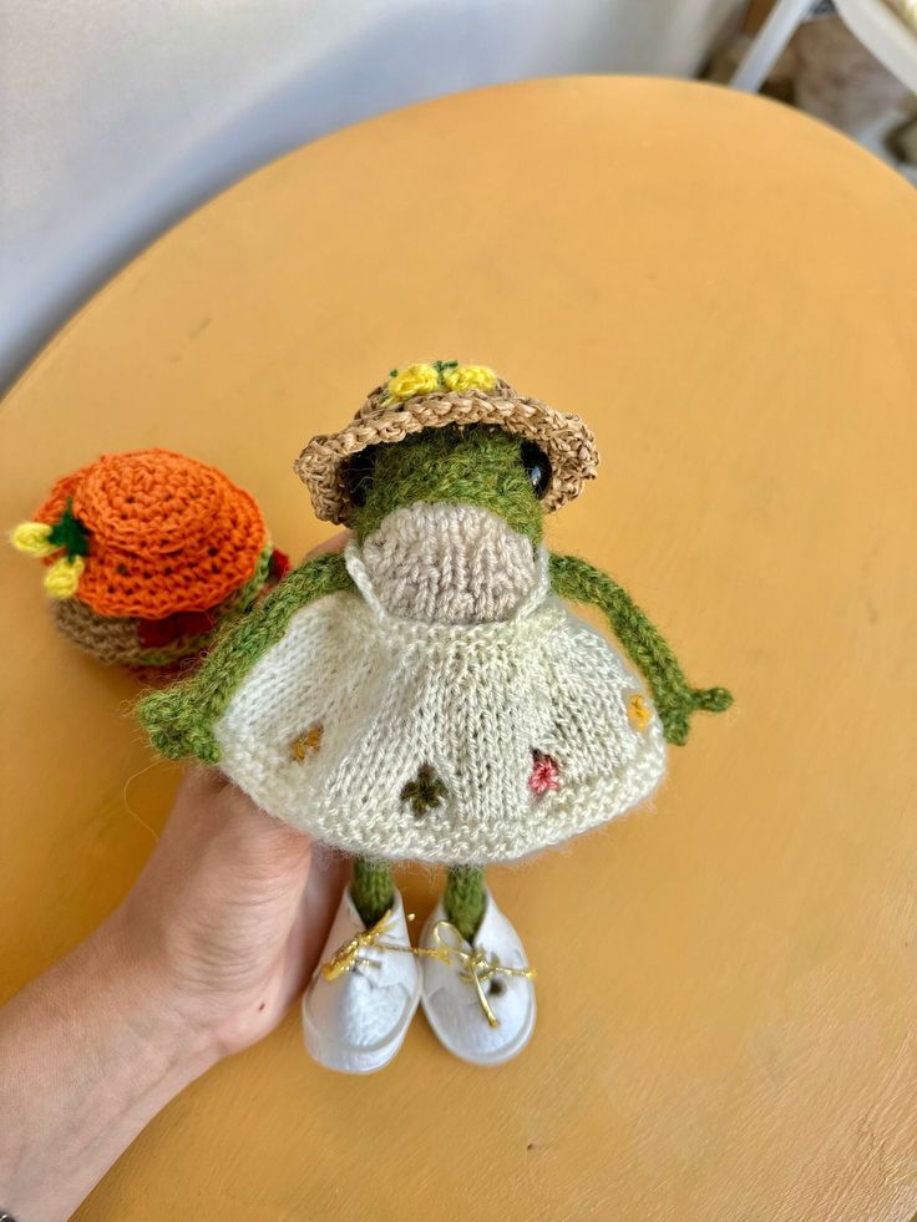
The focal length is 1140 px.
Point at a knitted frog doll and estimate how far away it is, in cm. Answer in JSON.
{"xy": [435, 700], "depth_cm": 28.1}
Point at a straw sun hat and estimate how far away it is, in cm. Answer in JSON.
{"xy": [436, 411], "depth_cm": 28.3}
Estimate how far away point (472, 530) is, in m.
0.29
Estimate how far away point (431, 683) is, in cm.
28.2
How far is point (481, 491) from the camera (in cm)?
28.9
